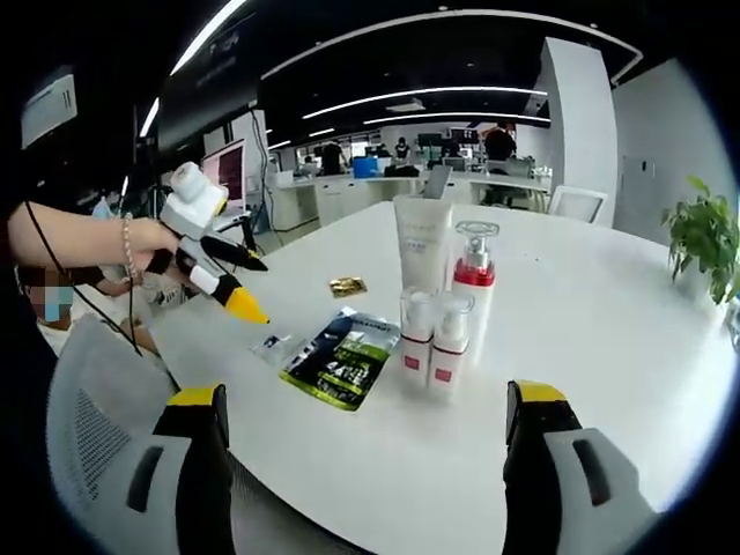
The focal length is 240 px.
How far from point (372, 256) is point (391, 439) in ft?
1.489

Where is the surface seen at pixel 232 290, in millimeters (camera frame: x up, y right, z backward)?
(-13, -138, -227)

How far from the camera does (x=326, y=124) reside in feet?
15.790

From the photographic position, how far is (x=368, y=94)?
4.014 m

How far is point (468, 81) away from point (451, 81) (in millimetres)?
344

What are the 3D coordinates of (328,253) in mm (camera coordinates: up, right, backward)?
(67, -101, -653)

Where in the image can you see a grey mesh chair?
(93, 393)

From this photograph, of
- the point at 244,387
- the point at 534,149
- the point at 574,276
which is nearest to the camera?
the point at 244,387

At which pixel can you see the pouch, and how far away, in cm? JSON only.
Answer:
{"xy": [342, 360], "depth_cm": 29.5}

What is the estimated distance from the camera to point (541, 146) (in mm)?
4377

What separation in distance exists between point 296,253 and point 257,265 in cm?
35.0

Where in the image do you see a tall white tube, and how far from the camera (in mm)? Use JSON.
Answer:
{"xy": [422, 242], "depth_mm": 223}

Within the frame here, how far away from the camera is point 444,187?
1.916 meters

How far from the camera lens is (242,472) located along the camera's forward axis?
0.163 metres

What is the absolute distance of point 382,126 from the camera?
16.684 ft

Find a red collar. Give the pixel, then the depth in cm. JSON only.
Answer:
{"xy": [474, 272], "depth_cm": 20.0}

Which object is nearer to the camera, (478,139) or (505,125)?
(478,139)

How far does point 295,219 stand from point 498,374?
3921 mm

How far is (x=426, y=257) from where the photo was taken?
8.90 inches

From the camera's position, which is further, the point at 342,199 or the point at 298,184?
the point at 298,184

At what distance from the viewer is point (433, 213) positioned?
208 mm
